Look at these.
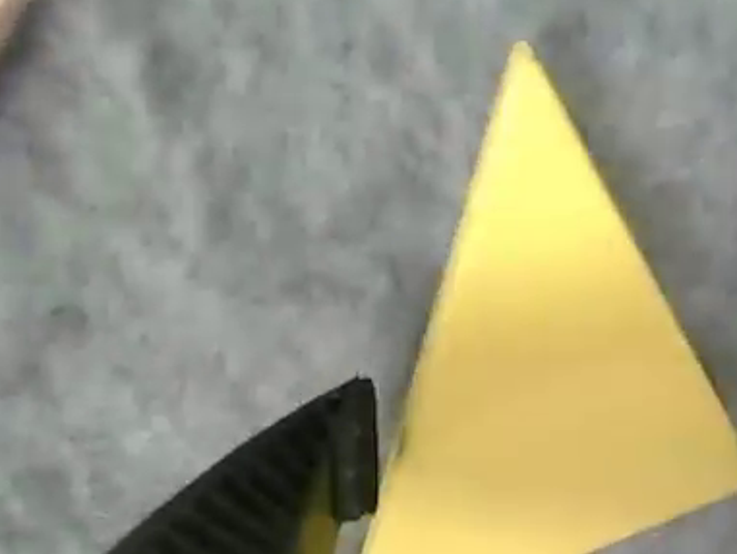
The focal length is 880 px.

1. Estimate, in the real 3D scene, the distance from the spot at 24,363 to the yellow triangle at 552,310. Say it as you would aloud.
eight centimetres
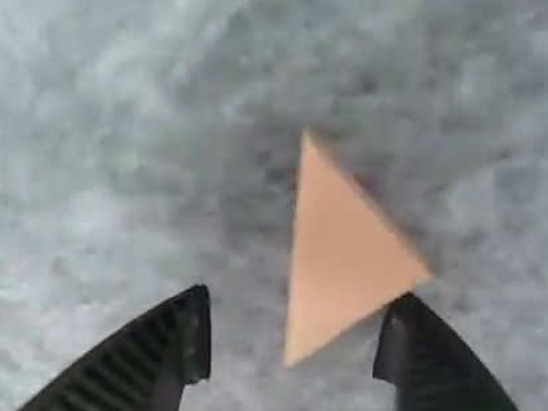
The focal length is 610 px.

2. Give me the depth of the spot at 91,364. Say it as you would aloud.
ten centimetres
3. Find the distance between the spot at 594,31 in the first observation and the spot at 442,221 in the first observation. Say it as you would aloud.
three centimetres
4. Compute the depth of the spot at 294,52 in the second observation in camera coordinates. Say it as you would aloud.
ten centimetres
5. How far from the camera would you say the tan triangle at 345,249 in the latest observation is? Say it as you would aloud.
twelve centimetres
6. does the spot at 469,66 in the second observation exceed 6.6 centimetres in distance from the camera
yes
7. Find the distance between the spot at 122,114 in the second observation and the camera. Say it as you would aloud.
eleven centimetres
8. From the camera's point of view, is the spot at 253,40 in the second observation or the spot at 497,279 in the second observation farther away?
the spot at 497,279 in the second observation
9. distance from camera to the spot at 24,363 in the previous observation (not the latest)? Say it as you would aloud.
thirteen centimetres
